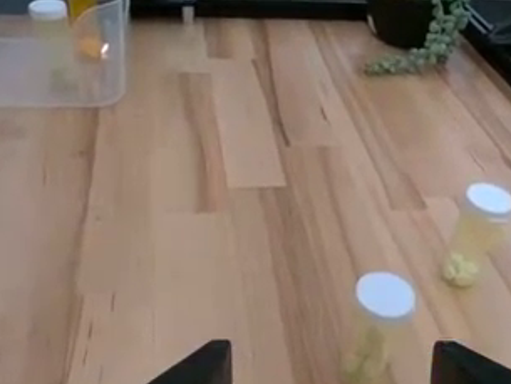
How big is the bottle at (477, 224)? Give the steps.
Actual size ≈ 6.5 cm
Edge pixels: (452, 283), (495, 185)
Size in the image = √((495 - 452)² + (283 - 185)²) = 107 px
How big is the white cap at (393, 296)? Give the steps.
Actual size ≈ 2.5 cm
Edge pixels: (357, 296), (414, 296)
Size in the image = 414 - 357 = 57 px
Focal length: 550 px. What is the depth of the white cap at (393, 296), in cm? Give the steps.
Depth = focal length · actual size / size in the image = 550 · 2.5 / 57 = 24.1 cm
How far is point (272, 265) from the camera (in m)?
0.332
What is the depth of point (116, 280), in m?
0.312
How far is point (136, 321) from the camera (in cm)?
29.3
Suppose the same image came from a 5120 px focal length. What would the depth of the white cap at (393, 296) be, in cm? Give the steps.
Depth = focal length · actual size / size in the image = 5120 · 2.5 / 57 = 224.6 cm
